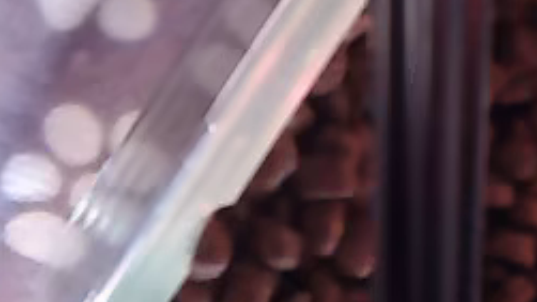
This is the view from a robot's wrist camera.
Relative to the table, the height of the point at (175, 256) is 0.059m.
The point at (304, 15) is 0.059m above the table.
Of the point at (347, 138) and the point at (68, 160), the point at (347, 138) is higher.
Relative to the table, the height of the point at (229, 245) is 0.055m.
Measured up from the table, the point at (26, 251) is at 0.000m.
